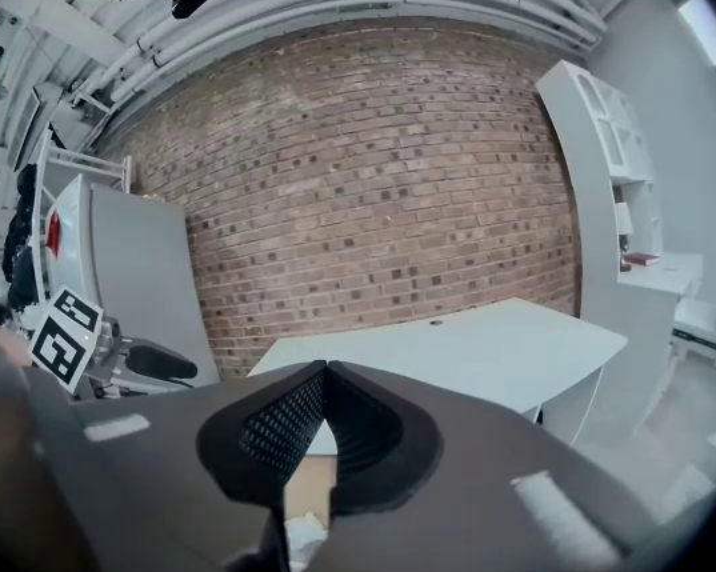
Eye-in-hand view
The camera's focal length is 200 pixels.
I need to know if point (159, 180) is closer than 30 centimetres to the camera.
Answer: no
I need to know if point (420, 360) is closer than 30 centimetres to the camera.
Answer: no
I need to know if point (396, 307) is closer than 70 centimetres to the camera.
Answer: no
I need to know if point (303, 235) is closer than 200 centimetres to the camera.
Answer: yes
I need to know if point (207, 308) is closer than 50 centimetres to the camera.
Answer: no
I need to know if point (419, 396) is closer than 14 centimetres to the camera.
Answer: yes
